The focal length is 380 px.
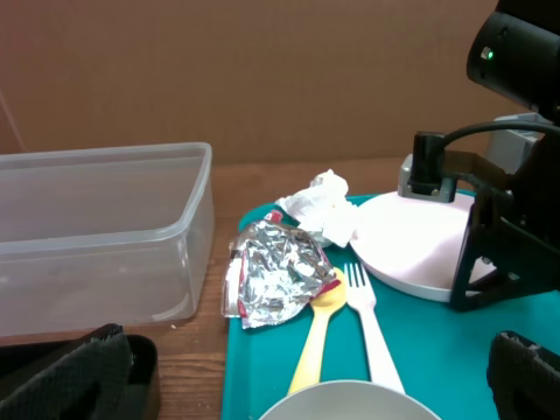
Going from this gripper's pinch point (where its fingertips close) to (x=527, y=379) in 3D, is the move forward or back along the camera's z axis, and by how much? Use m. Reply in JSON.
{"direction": "back", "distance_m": 0.020}

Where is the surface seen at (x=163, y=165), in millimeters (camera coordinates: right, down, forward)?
(-124, -48, 418)

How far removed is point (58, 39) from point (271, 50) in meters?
0.30

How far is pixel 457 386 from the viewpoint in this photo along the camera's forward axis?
0.25m

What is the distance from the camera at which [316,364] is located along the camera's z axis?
26.9 centimetres

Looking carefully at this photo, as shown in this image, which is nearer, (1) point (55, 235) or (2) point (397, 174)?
(1) point (55, 235)

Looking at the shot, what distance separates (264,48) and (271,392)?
45.2 cm

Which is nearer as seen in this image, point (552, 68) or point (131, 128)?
point (552, 68)

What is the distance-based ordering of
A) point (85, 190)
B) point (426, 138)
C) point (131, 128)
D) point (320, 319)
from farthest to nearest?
point (131, 128), point (85, 190), point (320, 319), point (426, 138)

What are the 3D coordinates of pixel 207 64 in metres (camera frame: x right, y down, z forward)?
(-0.104, -0.210, 0.558)

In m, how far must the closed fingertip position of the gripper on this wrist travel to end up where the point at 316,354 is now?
0.20

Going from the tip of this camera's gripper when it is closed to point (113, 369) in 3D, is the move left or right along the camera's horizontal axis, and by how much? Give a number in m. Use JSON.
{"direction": "left", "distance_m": 0.046}

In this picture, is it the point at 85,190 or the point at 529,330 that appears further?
the point at 85,190

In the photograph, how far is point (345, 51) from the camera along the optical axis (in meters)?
0.53

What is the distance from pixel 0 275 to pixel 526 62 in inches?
14.95

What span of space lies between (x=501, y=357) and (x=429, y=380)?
19.7 centimetres

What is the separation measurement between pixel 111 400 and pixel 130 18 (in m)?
0.56

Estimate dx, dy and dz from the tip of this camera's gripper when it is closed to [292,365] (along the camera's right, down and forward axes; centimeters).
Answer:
(0.2, 8.1, 18.4)

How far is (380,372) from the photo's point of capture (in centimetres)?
25.8

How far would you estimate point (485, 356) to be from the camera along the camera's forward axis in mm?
269

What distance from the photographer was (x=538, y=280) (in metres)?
0.24

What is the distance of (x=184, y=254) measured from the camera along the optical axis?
0.961 ft

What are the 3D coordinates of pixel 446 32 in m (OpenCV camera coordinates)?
(0.233, -0.250, 0.511)

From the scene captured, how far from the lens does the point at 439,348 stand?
0.917 ft

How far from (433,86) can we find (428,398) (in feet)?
1.49

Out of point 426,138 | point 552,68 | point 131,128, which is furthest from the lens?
point 131,128

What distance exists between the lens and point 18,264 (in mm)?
279
